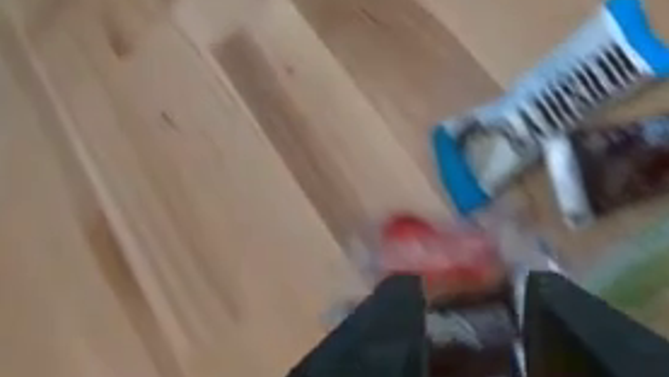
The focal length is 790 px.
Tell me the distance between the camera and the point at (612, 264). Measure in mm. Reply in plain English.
Somewhere near 244 mm.
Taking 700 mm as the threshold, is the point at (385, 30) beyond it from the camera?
No
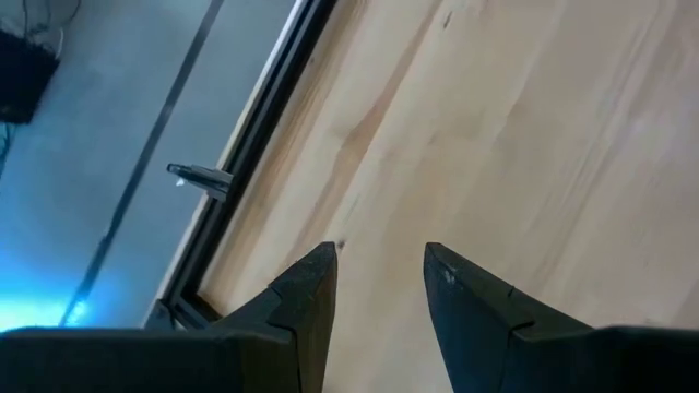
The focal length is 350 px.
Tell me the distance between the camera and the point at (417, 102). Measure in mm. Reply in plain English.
Somewhere near 281 mm.
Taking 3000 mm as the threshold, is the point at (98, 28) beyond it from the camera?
No
